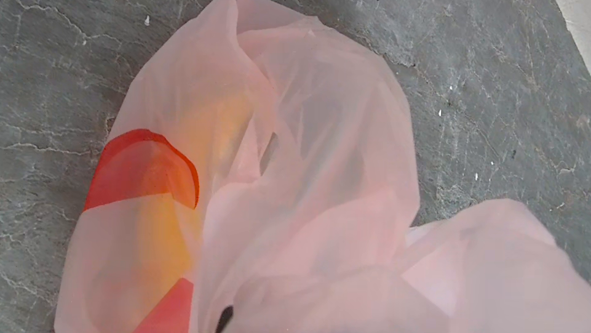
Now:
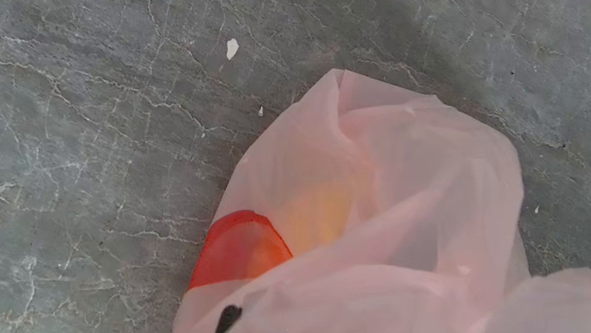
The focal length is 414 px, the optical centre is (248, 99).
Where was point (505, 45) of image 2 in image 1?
out of view
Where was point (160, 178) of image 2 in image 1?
[35, 87]
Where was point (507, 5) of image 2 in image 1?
out of view
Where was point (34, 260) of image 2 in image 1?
out of view
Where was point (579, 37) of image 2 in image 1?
out of view
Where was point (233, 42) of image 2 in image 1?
out of view
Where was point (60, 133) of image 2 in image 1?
out of view
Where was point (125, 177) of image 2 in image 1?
out of view
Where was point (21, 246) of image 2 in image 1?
out of view
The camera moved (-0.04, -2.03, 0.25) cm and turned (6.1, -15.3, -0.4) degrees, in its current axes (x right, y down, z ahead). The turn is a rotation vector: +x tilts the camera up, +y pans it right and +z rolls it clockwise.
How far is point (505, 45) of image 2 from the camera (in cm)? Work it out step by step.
In image 1: out of view, so can't triangulate
Estimated depth: about 26.7 cm
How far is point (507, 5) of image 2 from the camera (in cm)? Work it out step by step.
In image 1: out of view, so can't triangulate
Estimated depth: about 27.1 cm
